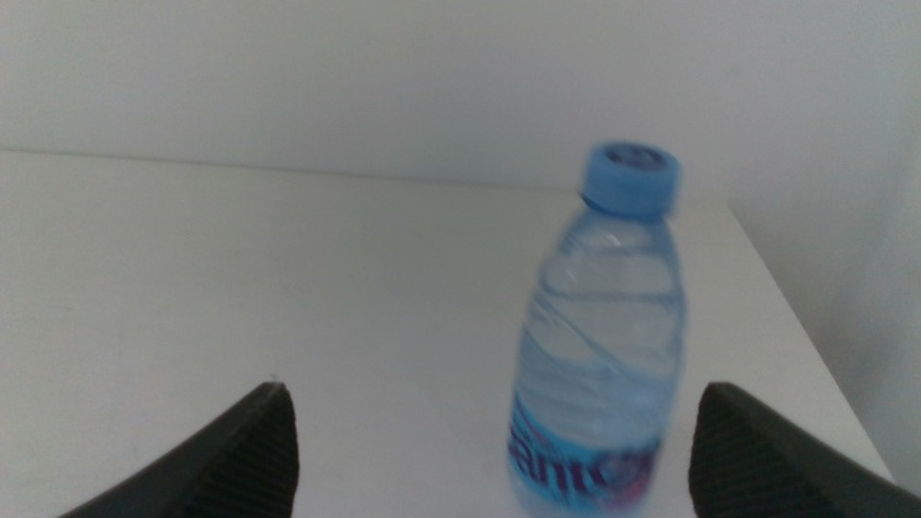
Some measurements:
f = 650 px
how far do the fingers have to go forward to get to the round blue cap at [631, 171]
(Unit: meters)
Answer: Around 0.106 m forward.
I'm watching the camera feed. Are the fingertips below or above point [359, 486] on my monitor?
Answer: The fingertips appear above point [359, 486] in the picture.
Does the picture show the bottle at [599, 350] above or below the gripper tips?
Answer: In the picture, the bottle at [599, 350] is above the gripper tips.
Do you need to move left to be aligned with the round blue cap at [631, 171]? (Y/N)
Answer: N.
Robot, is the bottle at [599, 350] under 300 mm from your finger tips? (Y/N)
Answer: Y.
